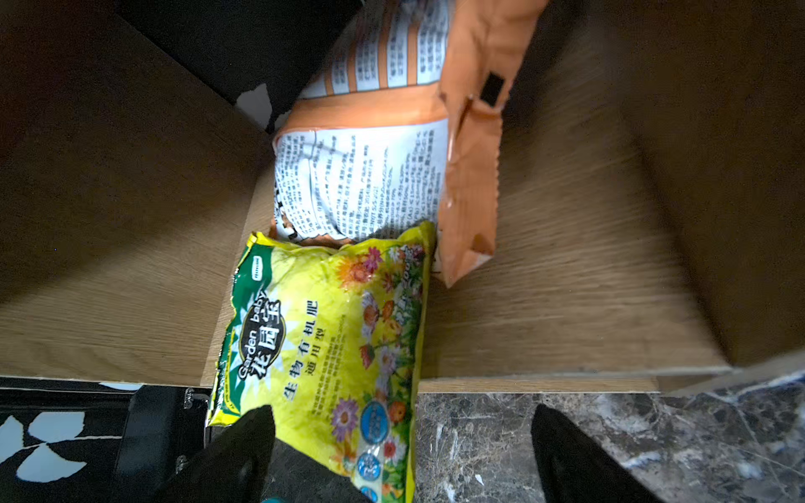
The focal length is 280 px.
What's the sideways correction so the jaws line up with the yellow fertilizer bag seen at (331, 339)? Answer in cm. left 3.0
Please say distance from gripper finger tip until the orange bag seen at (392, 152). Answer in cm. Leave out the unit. 10.1
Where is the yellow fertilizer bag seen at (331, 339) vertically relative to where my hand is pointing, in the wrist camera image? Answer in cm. up 0.5
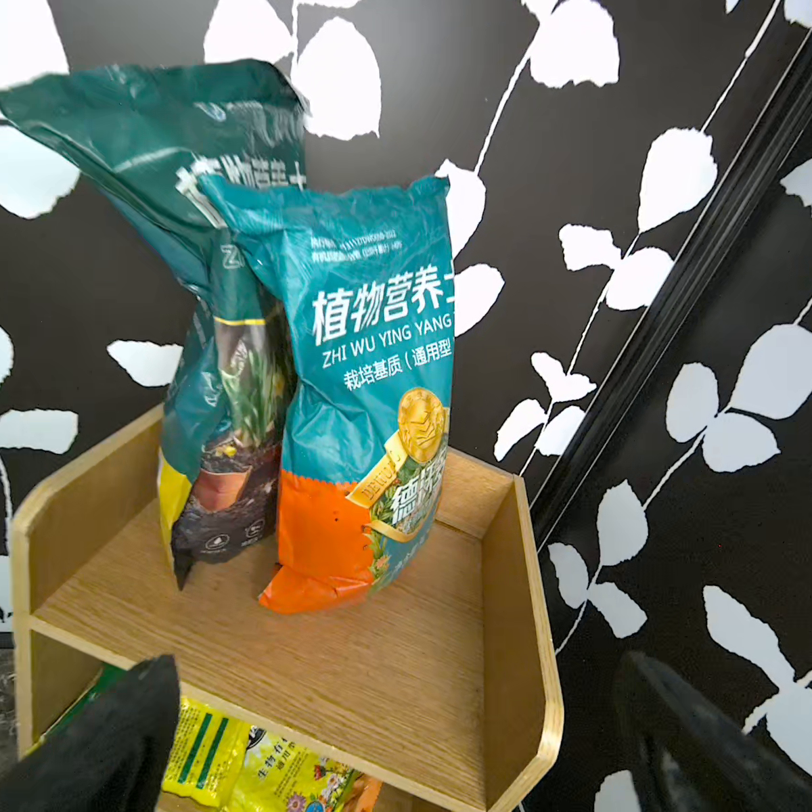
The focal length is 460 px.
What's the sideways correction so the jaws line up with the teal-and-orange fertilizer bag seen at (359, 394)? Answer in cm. left 2.3
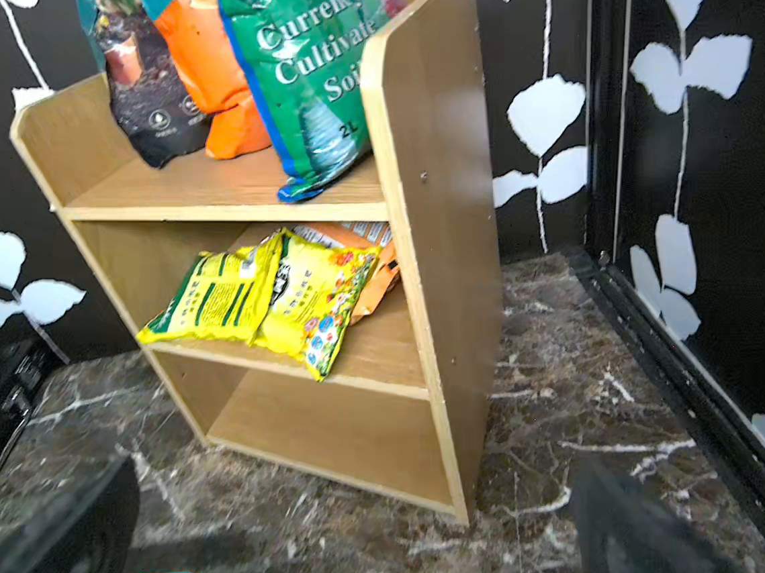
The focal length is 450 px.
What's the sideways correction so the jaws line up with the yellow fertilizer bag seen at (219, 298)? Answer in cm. left 12.3
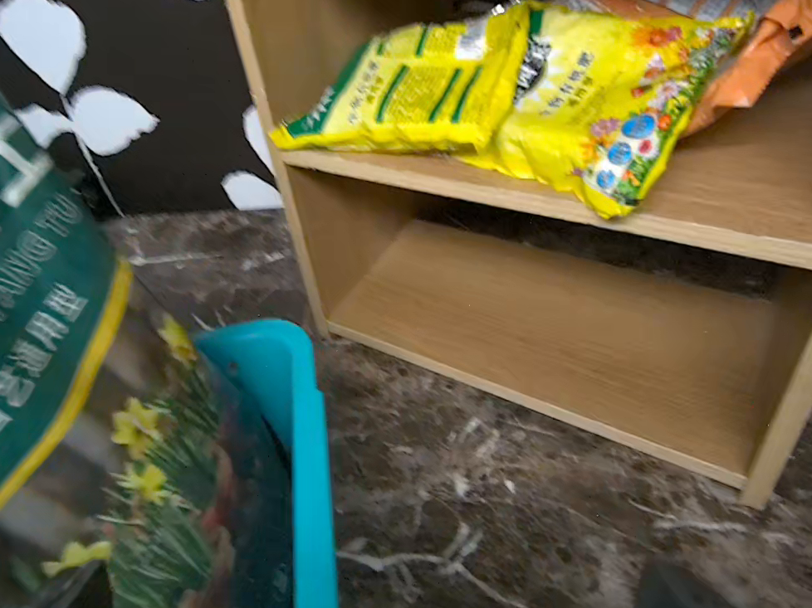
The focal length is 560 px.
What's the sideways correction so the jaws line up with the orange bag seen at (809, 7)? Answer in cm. right 19.1
